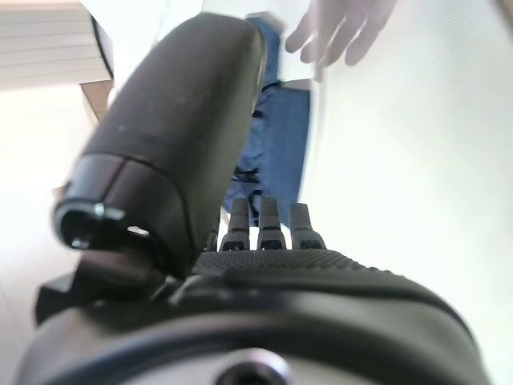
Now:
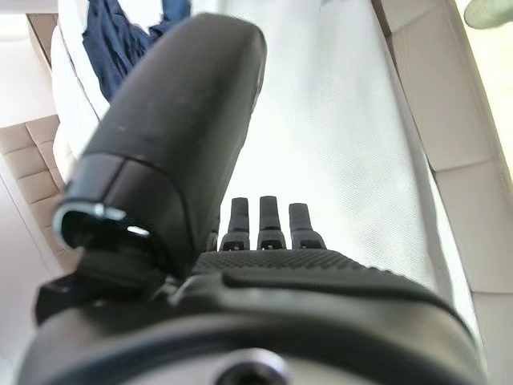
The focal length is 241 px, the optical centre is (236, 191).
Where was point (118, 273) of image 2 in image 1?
on the gripper
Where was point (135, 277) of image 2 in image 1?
on the gripper
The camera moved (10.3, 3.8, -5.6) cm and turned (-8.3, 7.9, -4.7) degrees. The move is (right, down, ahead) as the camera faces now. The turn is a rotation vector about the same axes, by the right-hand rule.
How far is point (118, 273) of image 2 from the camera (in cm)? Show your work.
In image 1: it moves with the camera, so can't triangulate
Depth ≈ 5.1 cm
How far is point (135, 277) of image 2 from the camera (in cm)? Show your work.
In image 1: it moves with the camera, so can't triangulate
Depth ≈ 5.1 cm
